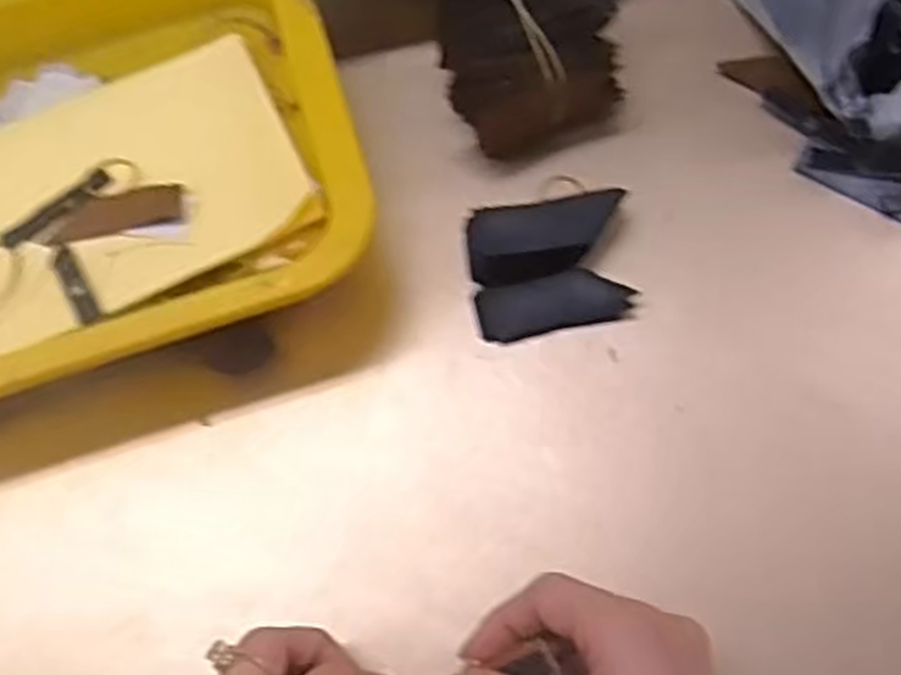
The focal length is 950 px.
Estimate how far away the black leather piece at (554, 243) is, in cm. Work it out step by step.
Edge pixels: (464, 232), (620, 206)
Real size ≈ 7.2 cm
Size in the image = sqrt((620 - 464)^2 + (232 - 206)^2) = 158 px
Depth = focal length * real size / size in the image = 950 * 7.2 / 158 = 43.3 cm
